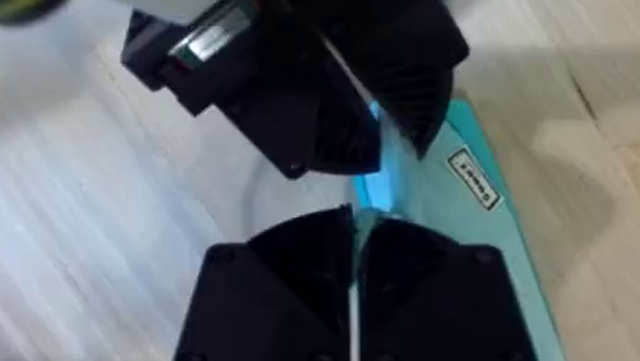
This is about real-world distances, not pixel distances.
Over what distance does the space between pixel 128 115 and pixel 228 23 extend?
20.4 centimetres

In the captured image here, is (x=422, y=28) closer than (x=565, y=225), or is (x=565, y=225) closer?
(x=422, y=28)

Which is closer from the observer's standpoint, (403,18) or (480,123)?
(403,18)

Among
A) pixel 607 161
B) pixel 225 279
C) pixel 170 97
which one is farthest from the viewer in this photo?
pixel 170 97

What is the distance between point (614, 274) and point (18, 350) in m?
0.40

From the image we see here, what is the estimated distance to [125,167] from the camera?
0.34 meters

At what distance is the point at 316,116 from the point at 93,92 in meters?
0.20

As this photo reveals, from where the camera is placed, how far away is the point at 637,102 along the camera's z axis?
11.00 inches

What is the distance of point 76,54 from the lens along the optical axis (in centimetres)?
33.5

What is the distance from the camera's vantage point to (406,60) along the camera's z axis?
7.46 inches

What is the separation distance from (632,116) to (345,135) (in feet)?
0.57

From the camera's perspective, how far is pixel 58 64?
339mm

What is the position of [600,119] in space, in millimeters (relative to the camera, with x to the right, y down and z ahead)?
(155, -34, 285)

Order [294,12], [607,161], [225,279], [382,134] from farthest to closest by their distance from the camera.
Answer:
[607,161], [382,134], [294,12], [225,279]

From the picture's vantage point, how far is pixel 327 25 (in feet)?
0.56

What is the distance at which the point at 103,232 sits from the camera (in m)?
0.36

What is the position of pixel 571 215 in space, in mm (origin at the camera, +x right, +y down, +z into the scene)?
(145, 20, 298)

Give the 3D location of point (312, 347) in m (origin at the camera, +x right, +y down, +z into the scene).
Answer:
(-0.002, 0.036, 0.116)

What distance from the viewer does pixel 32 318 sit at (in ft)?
1.26

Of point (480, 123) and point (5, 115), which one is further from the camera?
point (5, 115)

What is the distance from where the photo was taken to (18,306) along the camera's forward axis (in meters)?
0.38

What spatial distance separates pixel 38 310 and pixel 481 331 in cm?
35.5

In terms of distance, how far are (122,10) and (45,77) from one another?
68mm
